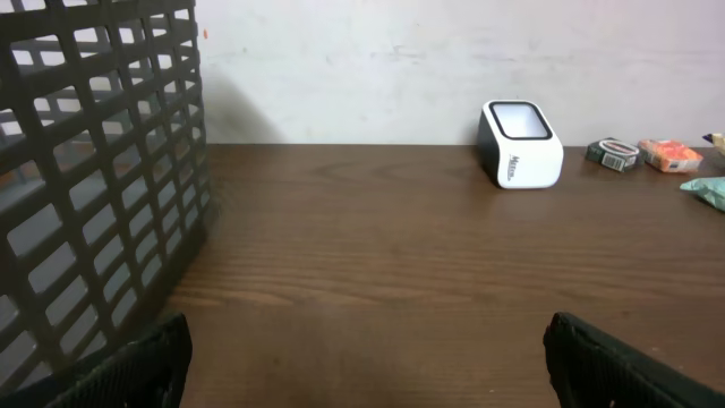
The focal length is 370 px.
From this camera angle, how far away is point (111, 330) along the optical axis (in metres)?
0.227

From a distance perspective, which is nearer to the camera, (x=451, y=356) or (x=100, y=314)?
(x=100, y=314)

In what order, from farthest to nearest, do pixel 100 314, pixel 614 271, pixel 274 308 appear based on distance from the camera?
pixel 614 271
pixel 274 308
pixel 100 314

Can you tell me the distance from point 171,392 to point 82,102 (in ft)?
0.521

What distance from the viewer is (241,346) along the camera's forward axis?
0.929 feet

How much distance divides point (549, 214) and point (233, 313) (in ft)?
1.229

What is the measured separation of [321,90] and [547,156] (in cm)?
33.8

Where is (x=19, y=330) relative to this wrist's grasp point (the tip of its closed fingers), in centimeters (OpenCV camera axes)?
(-14.6, 2.0, 5.9)

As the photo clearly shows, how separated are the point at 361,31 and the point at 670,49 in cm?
46.5

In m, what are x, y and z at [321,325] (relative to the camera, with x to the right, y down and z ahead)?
(-0.037, 0.100, 0.302)

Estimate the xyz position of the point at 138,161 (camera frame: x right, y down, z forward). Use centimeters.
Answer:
(-14.5, -2.8, 23.3)

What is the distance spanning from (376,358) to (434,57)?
0.439 metres

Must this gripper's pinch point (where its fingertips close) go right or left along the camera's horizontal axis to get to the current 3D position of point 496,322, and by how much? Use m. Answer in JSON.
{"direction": "right", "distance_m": 0.111}

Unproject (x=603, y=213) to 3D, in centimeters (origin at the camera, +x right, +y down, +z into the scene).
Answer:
(29.7, 1.1, 45.6)

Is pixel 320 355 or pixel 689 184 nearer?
pixel 320 355

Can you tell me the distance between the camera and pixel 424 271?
361mm

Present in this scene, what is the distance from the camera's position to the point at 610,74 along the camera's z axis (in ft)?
1.854

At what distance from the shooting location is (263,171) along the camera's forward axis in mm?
530

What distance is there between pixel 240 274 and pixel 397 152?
1.089 feet

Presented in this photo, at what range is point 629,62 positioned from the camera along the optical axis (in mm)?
557

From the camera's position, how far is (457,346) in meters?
0.288

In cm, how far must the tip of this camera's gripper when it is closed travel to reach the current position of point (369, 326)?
21.7

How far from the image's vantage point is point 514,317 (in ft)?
1.030

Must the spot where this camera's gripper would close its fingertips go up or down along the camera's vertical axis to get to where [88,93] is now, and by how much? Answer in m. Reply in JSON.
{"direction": "up", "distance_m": 0.089}

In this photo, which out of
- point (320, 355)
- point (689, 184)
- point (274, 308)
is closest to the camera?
point (320, 355)

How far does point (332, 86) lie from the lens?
56.5cm

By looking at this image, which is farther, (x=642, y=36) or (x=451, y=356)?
(x=642, y=36)
